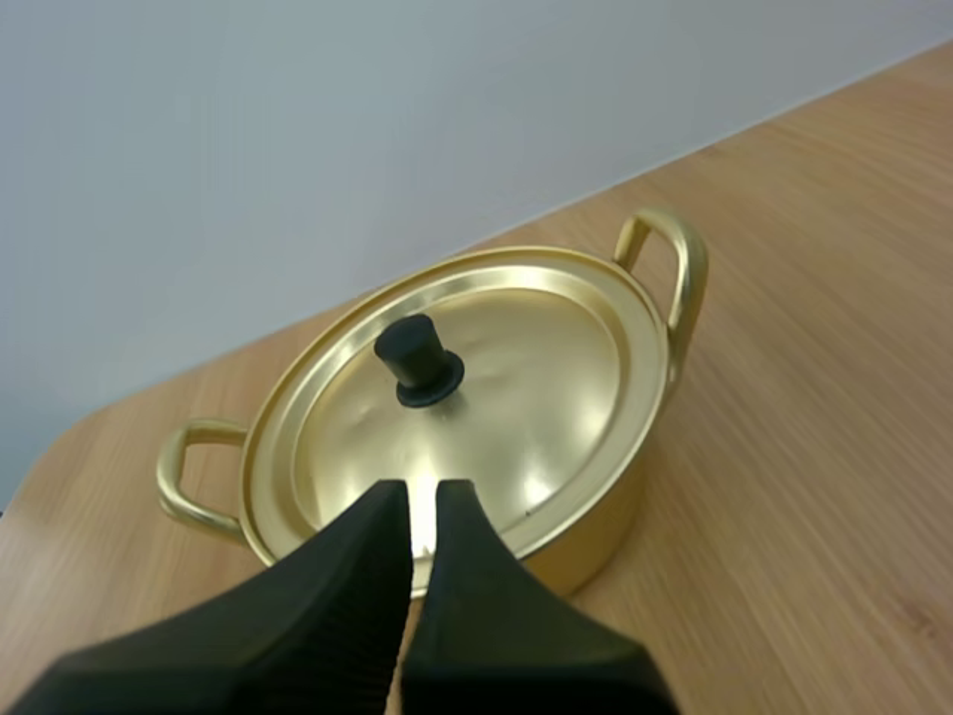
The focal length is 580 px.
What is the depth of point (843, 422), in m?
0.228
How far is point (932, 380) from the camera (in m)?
0.226
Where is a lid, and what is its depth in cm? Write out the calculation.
Position in the image: (521, 388)
Edge pixels: (245, 528), (660, 320)
Apparent size = sqrt((660 - 245)**2 + (528 - 320)**2) = 464 px
Actual size ~ 15.9 cm
Depth = focal length * actual size / apparent size = 580 * 15.9 / 464 = 19.9 cm
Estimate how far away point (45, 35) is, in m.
0.311
